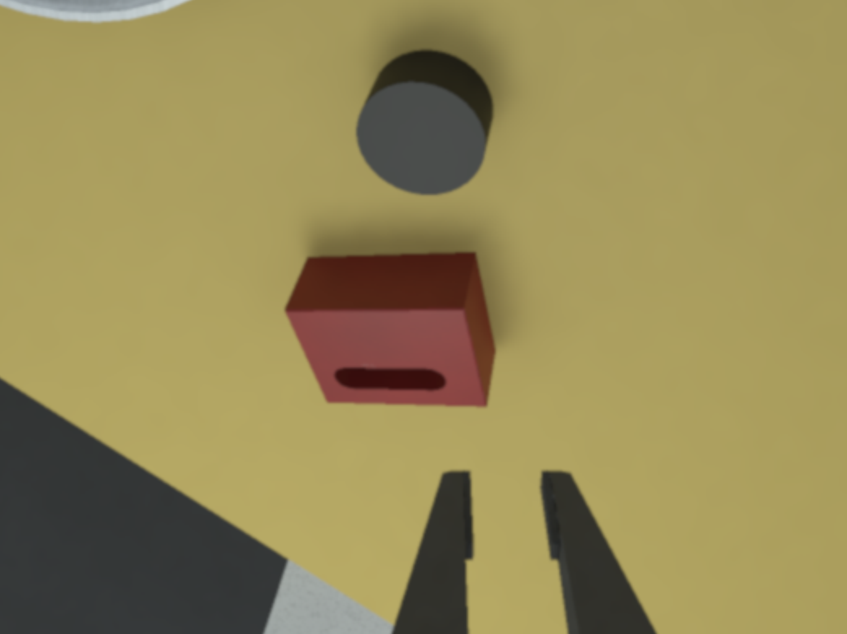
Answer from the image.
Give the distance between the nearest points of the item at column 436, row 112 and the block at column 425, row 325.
3.7 centimetres
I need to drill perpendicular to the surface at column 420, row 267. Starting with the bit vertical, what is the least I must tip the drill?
90 deg
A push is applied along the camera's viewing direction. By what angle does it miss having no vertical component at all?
42 deg
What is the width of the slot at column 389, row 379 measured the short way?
1.2 centimetres
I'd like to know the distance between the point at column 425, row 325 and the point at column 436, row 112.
7.2 centimetres
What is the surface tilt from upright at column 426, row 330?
90 deg
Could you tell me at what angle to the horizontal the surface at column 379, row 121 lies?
0 deg
